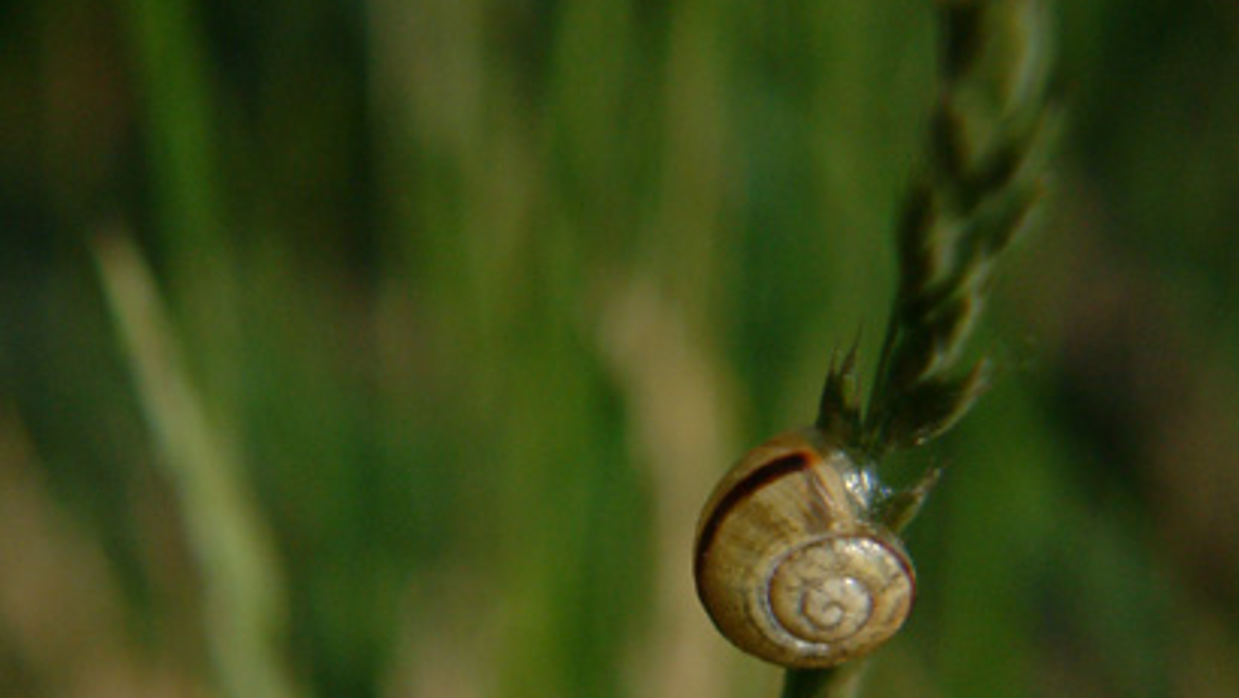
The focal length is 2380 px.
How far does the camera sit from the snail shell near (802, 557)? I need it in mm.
125 millimeters
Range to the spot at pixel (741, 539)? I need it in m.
0.127 meters
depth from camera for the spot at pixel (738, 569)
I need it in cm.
12.6 centimeters
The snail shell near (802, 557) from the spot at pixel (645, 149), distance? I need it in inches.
2.0 inches
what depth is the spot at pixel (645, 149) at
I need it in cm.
16.6 centimeters
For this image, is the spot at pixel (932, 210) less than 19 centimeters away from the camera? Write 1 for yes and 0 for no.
1
